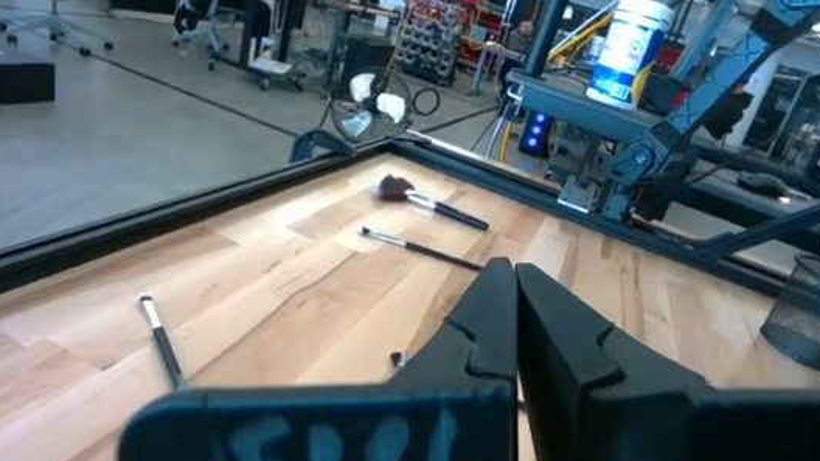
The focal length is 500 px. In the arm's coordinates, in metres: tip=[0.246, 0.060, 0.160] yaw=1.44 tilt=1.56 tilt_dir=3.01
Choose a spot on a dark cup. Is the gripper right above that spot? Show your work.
Dark cup: pixel (819, 311)
Where the gripper would land: below the image
Error right in the image: about 0.333 m
Error up in the image: about 0.280 m
Image right, in the arm's axes = (cos(yaw), sin(yaw)) = (cos(1.44), sin(1.44)) = (0.130, 0.991)
Image up, in the arm's axes = (-sin(yaw), cos(yaw)) = (-0.991, 0.130)
Move = error right * image right + error up * image up = 0.333 * (0.130, 0.991) + 0.280 * (-0.991, 0.130) = (-0.234, 0.366) m
New position = tip + move = (0.246, 0.060) + (-0.234, 0.366) = (0.012, 0.426) m
Distance to move = sqrt((-0.234)^2 + 0.366^2) = 0.434 m
Lined up (within 0.02 m)? 0.434 >= 0.02, so no
